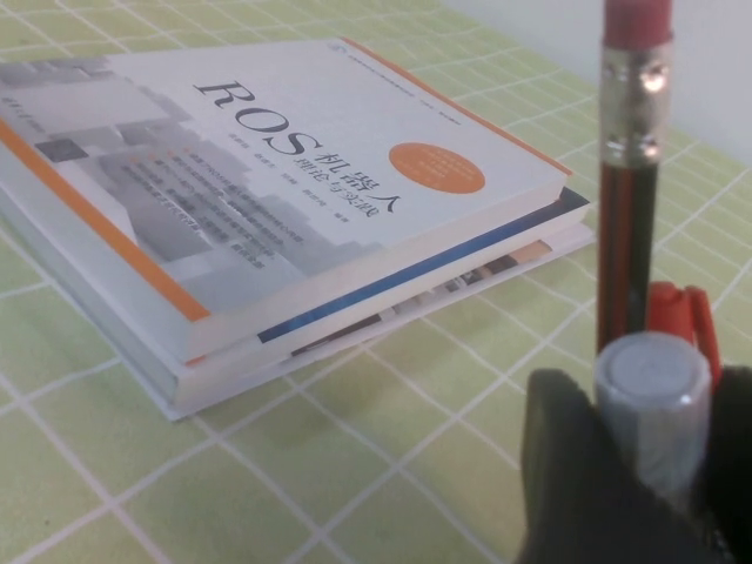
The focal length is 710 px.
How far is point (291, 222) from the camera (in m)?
0.289
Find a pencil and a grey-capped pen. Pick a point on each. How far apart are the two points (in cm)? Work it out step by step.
Pencil: pixel (631, 176), depth ≈ 9.1 cm
Grey-capped pen: pixel (655, 394), depth ≈ 9.2 cm
Offset in the image plane ≈ 2.8 cm
Depth offset = 9.2 − 9.1 = 0.1 cm
Distance = √(offset in the image plane² + depth offset²) = √(2.8² + 0.1²) = 2.8 cm
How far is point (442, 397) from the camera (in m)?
0.284
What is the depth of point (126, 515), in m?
0.208
